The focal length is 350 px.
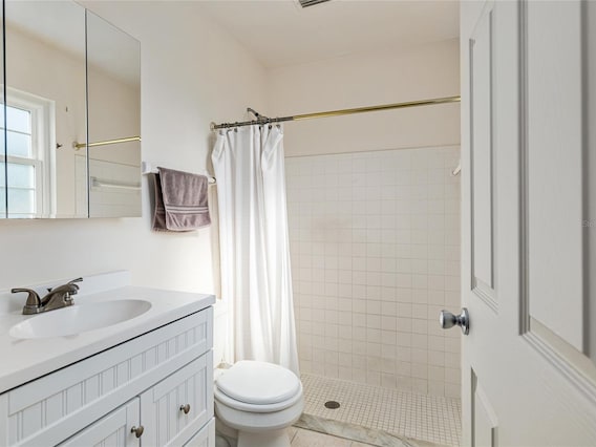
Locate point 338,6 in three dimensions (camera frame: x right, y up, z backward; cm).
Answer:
(24, 132, -212)

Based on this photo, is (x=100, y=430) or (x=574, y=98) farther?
(x=100, y=430)

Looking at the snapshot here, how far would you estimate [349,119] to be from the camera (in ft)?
8.81

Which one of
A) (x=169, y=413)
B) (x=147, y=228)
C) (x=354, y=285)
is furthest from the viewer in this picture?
(x=354, y=285)

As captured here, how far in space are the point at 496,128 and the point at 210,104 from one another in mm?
1902

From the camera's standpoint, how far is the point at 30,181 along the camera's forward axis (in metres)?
1.16

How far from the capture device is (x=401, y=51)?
260cm

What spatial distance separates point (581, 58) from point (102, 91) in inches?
63.9

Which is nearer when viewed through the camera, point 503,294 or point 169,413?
point 503,294

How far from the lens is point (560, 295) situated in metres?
0.38

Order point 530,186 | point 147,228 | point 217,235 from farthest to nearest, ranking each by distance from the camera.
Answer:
point 217,235
point 147,228
point 530,186

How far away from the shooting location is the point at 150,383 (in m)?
1.05

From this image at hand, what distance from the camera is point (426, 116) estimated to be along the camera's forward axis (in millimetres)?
2508

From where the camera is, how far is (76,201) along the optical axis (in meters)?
1.31

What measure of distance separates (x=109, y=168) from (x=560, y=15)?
157cm

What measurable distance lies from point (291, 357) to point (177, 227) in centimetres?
106

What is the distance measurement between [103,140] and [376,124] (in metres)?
1.88

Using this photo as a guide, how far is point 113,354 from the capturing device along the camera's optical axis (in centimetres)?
92

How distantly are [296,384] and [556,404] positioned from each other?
1.43m

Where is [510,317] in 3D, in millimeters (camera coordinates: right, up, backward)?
(327, -145, -547)

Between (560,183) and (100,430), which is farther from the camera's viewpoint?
(100,430)

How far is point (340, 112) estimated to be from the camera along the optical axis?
6.54ft

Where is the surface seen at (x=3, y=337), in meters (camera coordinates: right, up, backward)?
(-0.78, -0.30, -0.89)
